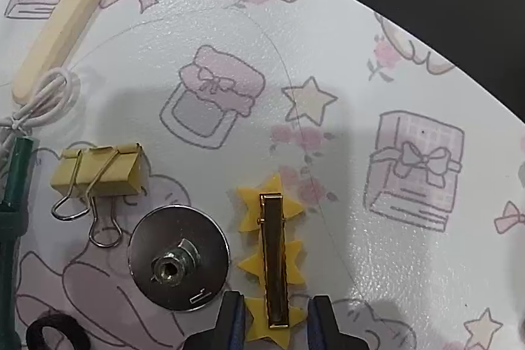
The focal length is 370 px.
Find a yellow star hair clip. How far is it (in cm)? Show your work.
Position in the image: (271, 259)
Edge pixels: (269, 179), (272, 341)
Apparent span = sqrt((272 - 269)^2 + (341 - 179)^2) = 162 px
Real span ≈ 5.7 cm
Depth = focal length * real span / apparent span = 370 * 5.7 / 162 = 13.0 cm
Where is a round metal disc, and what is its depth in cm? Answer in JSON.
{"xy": [177, 259], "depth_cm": 12.3}
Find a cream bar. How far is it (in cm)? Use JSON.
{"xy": [59, 35], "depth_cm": 12.7}
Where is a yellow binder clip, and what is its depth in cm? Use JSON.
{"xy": [99, 178], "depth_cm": 11.9}
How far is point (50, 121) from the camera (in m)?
0.13
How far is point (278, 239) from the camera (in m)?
0.12
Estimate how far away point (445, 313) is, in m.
0.13
